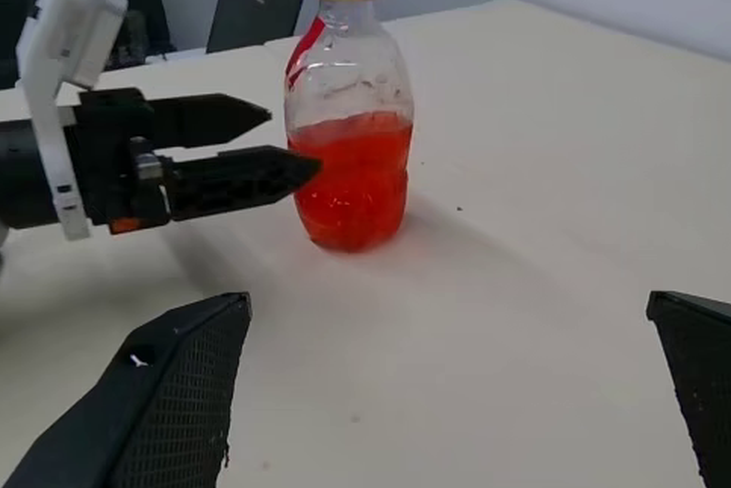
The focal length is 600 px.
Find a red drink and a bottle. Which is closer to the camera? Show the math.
Red drink: pixel (351, 208), depth: about 32.3 cm
Bottle: pixel (347, 85), depth: about 28.9 cm
Depths: 28.9 < 32.3
Closer to the camera: bottle
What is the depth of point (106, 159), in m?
0.259
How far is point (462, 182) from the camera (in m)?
0.421
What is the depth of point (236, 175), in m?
0.278
